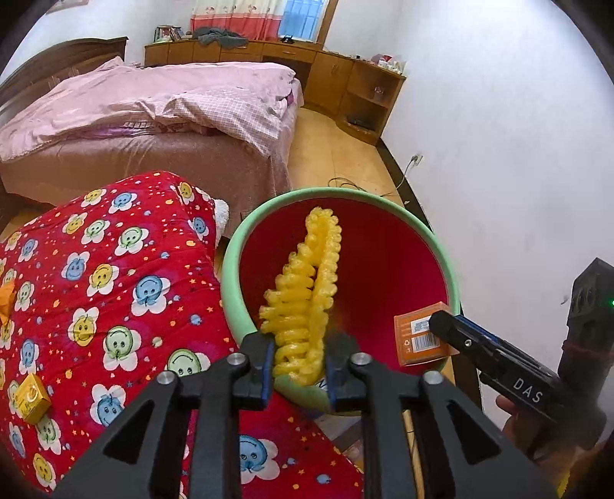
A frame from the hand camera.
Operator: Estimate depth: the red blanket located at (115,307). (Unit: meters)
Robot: 0.145 meters
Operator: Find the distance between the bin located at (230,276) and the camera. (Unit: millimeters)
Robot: 169 millimeters
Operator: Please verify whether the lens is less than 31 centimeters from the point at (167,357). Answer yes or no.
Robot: yes
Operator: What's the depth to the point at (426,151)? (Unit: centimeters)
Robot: 128.7 centimeters
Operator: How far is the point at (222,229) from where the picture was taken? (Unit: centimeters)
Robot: 39.6 centimeters
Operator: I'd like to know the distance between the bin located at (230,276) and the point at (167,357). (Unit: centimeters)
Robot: 7.9 centimeters
